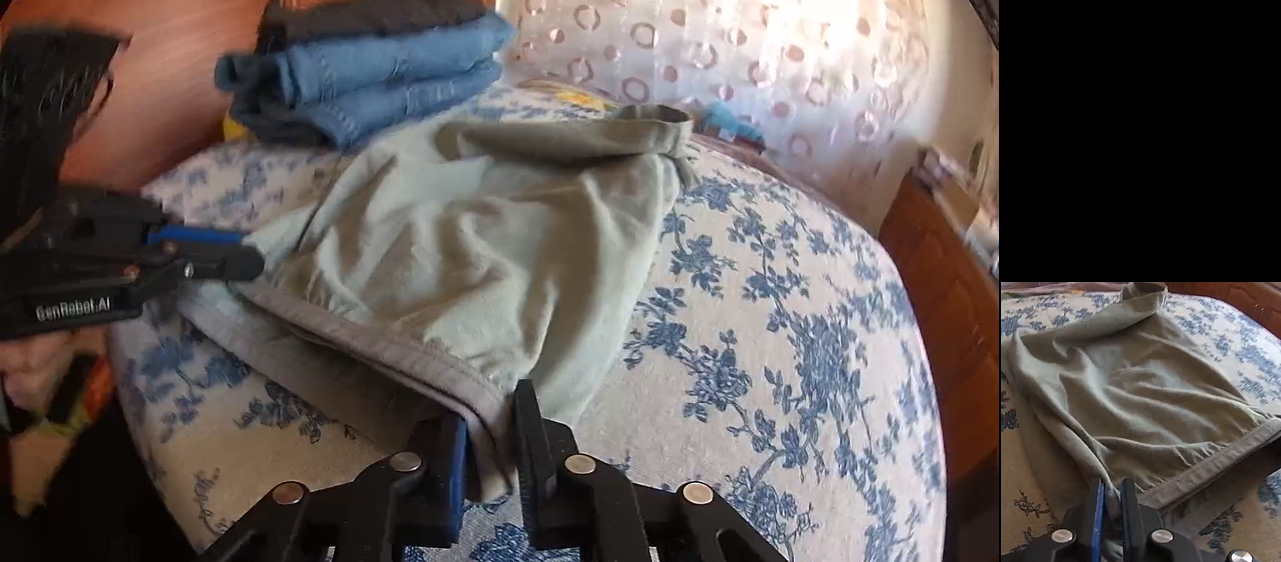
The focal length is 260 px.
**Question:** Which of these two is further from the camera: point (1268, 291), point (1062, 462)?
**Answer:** point (1268, 291)

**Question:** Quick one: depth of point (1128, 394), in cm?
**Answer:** 20.0

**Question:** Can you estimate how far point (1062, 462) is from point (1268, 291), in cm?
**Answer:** 160.7

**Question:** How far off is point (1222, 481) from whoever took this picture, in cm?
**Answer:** 16.9

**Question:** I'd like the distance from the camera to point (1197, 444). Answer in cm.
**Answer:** 16.9

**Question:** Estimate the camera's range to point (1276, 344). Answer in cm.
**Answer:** 40.9

